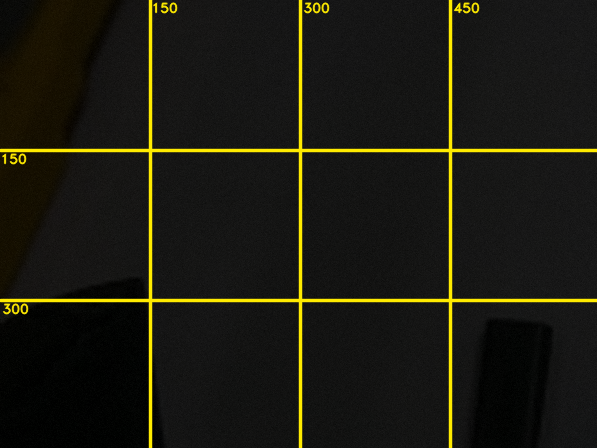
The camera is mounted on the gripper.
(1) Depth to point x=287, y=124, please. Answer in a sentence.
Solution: Seen from the camera, point x=287, y=124 lies at a depth of 270 millimeters.
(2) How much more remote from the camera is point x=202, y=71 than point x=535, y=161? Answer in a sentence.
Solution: Taking point x=535, y=161 as the reference, point x=202, y=71 is farther away by 55 millimeters.
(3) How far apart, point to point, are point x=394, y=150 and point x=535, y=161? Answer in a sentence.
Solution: A straight line from point x=394, y=150 to point x=535, y=161 would be 44 millimeters long.
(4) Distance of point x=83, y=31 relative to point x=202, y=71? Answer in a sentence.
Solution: The segment joining point x=202, y=71 and point x=83, y=31 has a length of 40 millimeters.
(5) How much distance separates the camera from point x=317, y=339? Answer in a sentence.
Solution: Seen from the camera, point x=317, y=339 lies at a depth of 234 millimeters.
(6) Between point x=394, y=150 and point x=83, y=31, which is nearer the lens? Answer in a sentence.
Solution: Comparing how far point x=83, y=31 and point x=394, y=150 are from the camera, the nearer is point x=394, y=150.
